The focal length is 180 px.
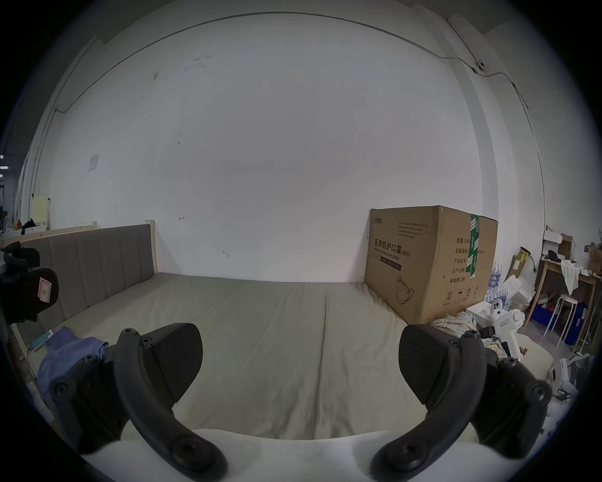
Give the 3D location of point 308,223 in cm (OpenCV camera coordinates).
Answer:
(4.5, -10.9, 108.1)

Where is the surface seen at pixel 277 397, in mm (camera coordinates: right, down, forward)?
(-53, 361, 306)

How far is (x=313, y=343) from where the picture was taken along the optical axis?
1.733 ft

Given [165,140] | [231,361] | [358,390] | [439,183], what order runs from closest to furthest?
[358,390]
[231,361]
[165,140]
[439,183]

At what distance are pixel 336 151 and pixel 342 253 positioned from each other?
0.657 metres

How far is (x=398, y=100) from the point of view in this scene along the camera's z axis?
0.951 m

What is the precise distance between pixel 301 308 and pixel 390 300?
449 millimetres

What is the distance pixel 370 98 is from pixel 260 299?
1.504m

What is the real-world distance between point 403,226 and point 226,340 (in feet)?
2.817

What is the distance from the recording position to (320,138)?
39.37 inches

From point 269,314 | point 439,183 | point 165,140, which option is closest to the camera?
point 269,314

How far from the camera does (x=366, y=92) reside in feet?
3.095

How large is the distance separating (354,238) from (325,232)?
0.643 ft

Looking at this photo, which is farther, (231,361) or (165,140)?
(165,140)

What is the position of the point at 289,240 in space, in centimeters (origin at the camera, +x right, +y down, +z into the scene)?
(-7.0, -0.4, 108.9)

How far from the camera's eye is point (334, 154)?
102.0 cm

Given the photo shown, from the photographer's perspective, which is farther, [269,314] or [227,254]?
[227,254]

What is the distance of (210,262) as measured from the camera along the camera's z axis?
1.075 metres

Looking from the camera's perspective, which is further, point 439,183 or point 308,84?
point 439,183

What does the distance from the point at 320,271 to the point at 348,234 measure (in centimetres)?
29.3

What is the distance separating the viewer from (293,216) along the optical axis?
107.0cm

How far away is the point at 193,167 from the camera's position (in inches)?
38.66

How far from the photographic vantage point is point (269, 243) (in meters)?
1.084
